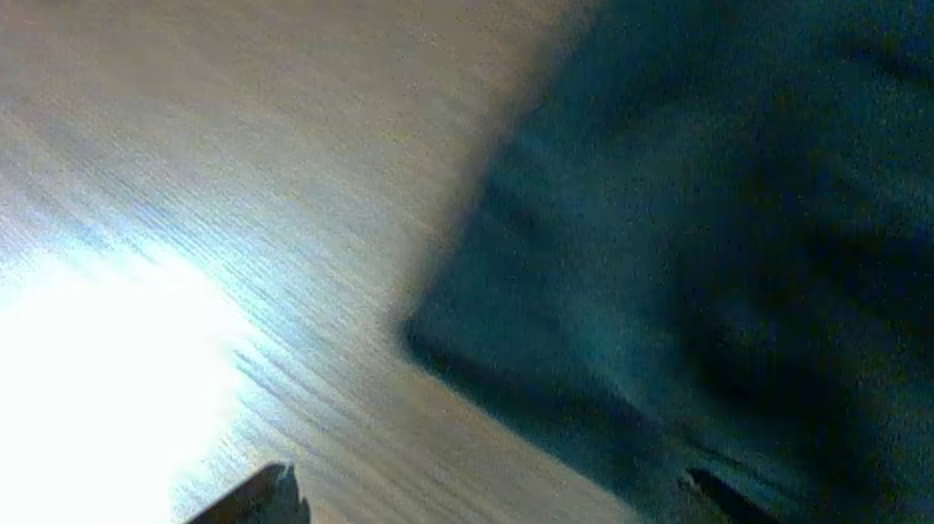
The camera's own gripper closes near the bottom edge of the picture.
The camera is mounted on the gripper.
How far does the dark cloth near (779, 287) sit from the gripper fingertips? I need it in cm.
11.4
